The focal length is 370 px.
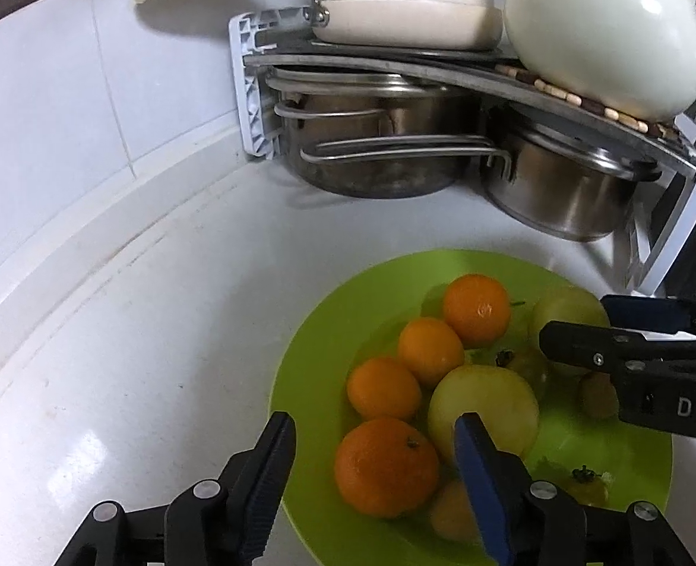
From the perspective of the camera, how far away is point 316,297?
0.782ft

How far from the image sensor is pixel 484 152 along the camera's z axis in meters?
0.261

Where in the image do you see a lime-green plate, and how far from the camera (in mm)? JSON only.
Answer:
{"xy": [313, 376], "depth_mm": 176}

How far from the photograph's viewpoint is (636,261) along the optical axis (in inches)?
9.19

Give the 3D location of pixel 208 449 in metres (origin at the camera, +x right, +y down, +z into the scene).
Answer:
(-0.074, 0.083, 0.164)

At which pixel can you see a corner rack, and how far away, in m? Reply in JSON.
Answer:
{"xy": [438, 67], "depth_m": 0.215}

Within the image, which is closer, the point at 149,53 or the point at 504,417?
the point at 504,417

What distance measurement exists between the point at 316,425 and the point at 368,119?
0.214 m

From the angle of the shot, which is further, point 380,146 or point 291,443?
point 380,146

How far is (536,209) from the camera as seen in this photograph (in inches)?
10.97

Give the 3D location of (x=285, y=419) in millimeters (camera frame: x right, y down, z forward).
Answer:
(-20, 42, 107)

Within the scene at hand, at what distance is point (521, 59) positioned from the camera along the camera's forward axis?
20.3 cm

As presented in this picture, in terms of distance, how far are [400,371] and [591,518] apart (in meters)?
0.110

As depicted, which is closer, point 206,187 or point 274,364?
point 274,364

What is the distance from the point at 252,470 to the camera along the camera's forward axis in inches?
3.24

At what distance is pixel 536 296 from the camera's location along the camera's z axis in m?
0.214

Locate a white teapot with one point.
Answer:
(604, 25)

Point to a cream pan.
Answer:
(408, 2)

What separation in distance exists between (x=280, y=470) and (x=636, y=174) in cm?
31.4

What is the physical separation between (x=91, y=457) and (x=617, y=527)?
240 millimetres

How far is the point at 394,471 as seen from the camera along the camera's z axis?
0.120 m
